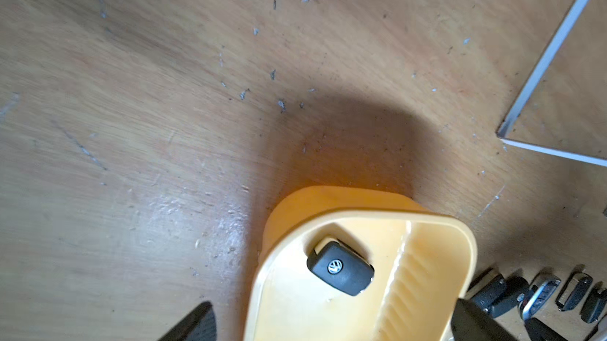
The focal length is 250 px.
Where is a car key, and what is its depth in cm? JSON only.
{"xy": [335, 263], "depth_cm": 20.8}
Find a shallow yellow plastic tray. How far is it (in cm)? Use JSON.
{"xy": [323, 339], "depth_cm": 26.5}
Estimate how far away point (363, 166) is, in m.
0.208
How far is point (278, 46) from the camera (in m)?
0.158
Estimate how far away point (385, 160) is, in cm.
21.4
